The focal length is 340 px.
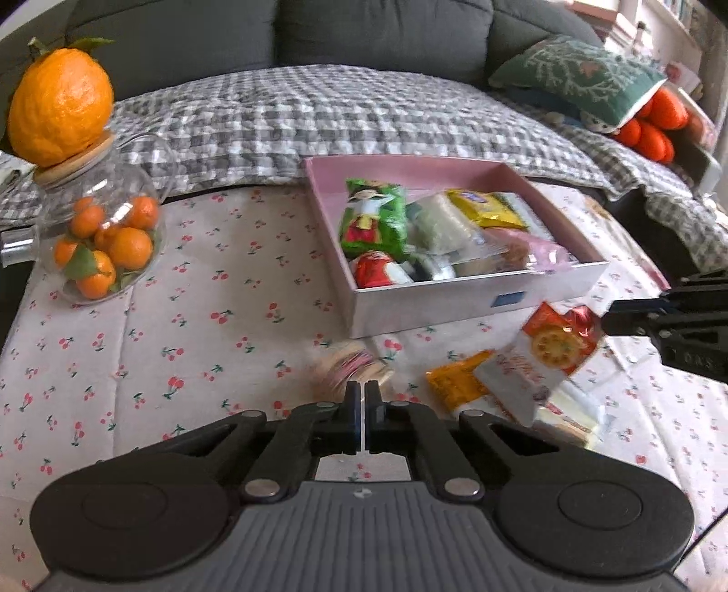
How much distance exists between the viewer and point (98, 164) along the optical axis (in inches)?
7.47

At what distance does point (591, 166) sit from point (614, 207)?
0.109 m

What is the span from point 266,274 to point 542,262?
0.716 ft

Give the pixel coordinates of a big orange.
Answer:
(59, 114)

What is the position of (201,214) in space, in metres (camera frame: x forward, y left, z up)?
(0.312, 0.164, 0.097)

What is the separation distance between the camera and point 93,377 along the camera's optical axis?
189 millimetres

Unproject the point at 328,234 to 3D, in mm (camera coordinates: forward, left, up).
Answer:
(237, 23, 53)

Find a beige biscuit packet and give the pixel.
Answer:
(351, 369)

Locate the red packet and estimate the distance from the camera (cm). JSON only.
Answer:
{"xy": [583, 319], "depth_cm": 17.6}

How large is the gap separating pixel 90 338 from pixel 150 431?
4.36 inches

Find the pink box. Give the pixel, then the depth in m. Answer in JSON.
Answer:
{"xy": [478, 305], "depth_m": 0.238}

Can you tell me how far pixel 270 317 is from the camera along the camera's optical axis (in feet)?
0.789

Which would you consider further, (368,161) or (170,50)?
(170,50)

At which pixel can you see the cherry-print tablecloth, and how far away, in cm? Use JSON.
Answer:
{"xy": [205, 328], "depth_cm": 22.9}

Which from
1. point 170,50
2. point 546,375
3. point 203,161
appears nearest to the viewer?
point 546,375

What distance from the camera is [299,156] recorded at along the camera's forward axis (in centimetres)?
33.5

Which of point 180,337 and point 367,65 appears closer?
point 180,337

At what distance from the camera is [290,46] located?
61.1 centimetres

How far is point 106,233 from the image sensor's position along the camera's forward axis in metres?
0.225

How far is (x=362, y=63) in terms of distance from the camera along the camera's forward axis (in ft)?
2.136

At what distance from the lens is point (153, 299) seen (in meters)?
0.242

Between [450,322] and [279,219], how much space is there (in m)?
0.188
